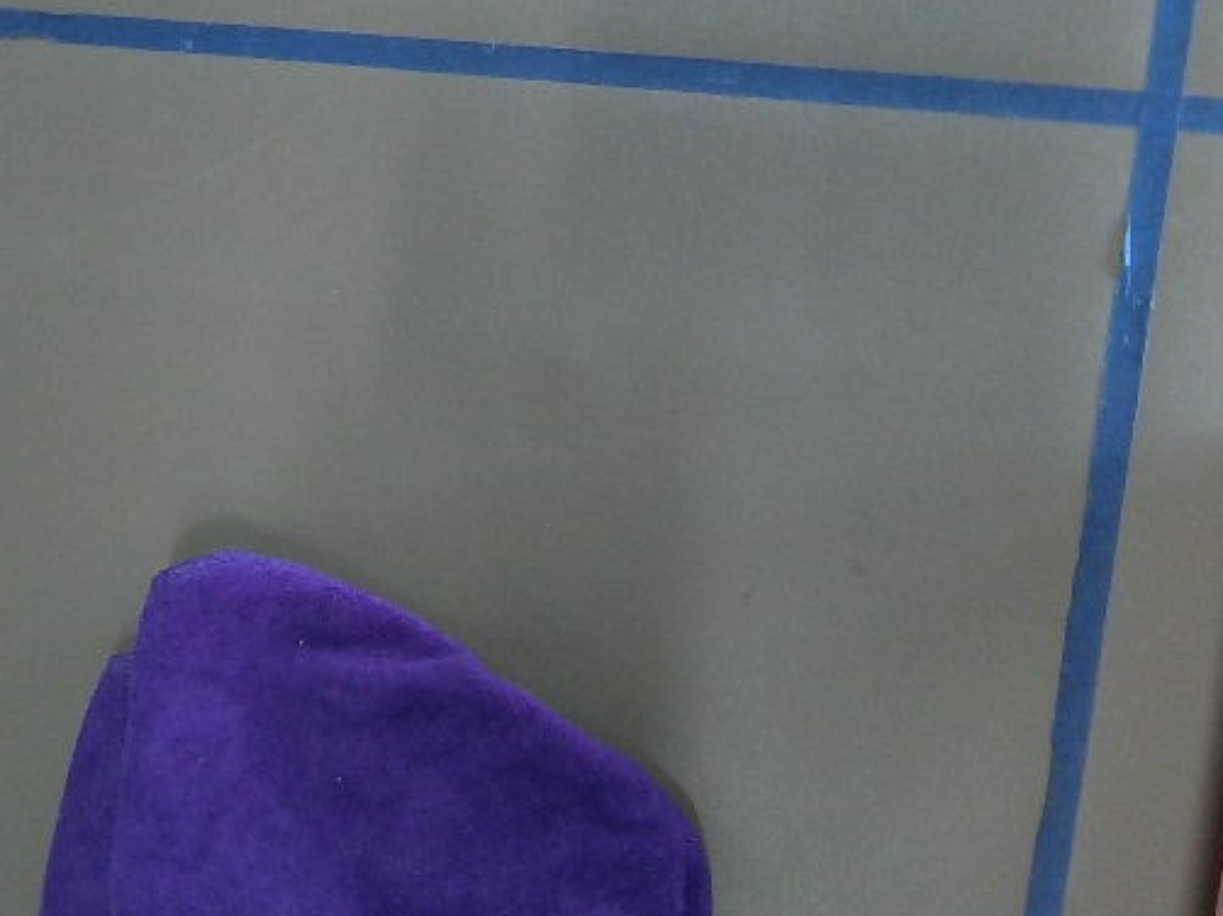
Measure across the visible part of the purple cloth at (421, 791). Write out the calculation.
True span ≈ 18.7 cm
Edge pixels: (66, 791), (663, 791)
Span in pixels = 663 - 66 = 597 px
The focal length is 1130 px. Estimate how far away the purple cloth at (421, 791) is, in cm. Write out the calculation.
Distance from the camera = focal length × true span / span in pixels = 1130 × 18.7 / 597 = 35.4 cm
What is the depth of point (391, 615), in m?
0.344
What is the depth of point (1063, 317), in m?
0.319
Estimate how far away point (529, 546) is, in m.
0.345
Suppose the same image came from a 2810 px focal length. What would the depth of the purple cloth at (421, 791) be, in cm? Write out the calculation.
Distance from the camera = focal length × true span / span in pixels = 2810 × 18.7 / 597 = 88.0 cm
